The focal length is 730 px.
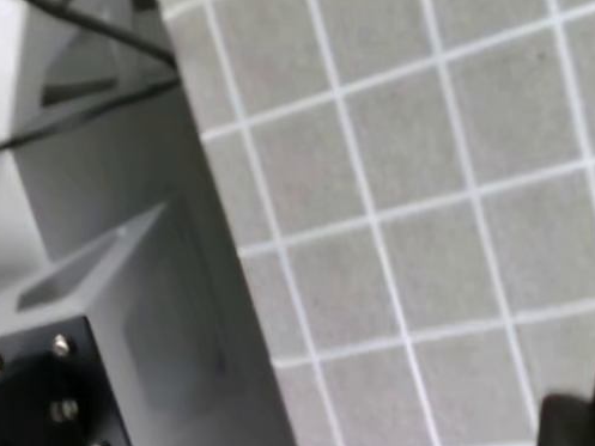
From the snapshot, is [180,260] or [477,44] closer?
[477,44]

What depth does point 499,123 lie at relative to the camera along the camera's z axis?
0.833ft

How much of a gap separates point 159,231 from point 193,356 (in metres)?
0.085

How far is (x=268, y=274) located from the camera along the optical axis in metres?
0.297

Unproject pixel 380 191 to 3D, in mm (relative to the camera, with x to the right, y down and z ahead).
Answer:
(31, -12, 274)

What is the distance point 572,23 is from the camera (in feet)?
0.789

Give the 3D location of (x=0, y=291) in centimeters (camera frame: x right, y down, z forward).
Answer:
(-17.4, 4.0, 43.5)

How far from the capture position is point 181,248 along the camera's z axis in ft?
1.684

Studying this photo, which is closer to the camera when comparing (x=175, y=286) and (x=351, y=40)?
(x=351, y=40)

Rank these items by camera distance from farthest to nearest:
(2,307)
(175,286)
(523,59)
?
(175,286) > (2,307) > (523,59)

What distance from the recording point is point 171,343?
0.418 metres

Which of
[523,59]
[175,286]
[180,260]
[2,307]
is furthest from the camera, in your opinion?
[180,260]

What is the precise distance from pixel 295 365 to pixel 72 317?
0.332 ft

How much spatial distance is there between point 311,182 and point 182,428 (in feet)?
0.595

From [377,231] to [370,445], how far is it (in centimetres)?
9.0

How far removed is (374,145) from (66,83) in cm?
28.6

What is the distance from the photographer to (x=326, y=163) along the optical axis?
0.279 meters

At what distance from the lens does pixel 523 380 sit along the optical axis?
0.878 feet

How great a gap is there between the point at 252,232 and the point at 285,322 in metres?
0.040

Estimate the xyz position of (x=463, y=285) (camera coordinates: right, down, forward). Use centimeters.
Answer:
(6.2, 2.3, 26.9)

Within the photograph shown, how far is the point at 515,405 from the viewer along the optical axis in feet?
0.887

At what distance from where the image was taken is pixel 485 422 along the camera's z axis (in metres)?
0.276
